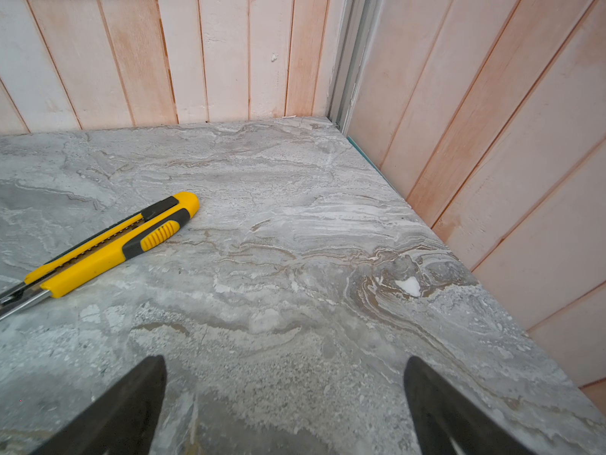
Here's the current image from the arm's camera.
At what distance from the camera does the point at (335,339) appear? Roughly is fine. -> 192 millimetres.
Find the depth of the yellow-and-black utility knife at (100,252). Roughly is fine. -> 184 millimetres.
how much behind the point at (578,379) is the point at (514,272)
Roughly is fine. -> 40 millimetres.
